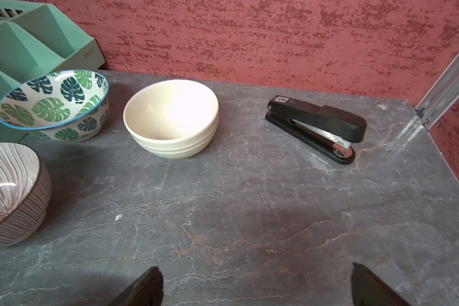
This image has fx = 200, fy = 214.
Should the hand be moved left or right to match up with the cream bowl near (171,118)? Left.
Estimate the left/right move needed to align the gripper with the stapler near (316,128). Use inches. Right: 3.6 inches.
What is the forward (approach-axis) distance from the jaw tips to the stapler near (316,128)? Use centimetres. About 21.8 centimetres.
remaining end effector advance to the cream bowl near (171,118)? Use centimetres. About 22.8 centimetres.
